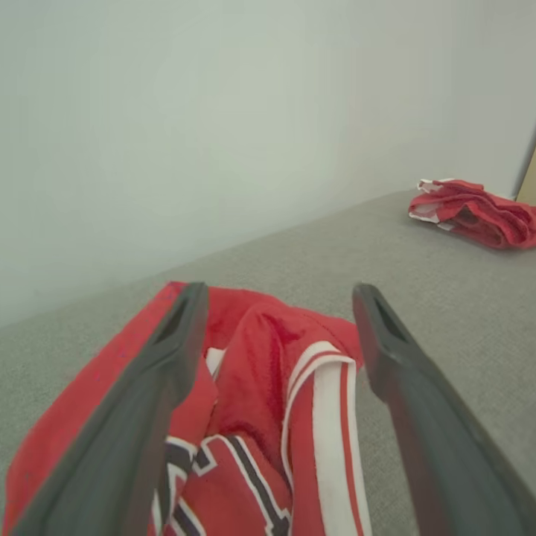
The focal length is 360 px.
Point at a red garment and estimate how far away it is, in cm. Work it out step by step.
Position in the image: (506, 224)
Opposite edges: (486, 244), (501, 198)
Size in the image = √((501 - 486)² + (244 - 198)²) = 48 px
Actual size ≈ 5.4 cm
Depth = focal length × actual size / size in the image = 360 × 5.4 / 48 = 40.5 cm
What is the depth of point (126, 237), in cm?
50.4
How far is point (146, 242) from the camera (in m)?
0.524
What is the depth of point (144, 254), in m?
0.531
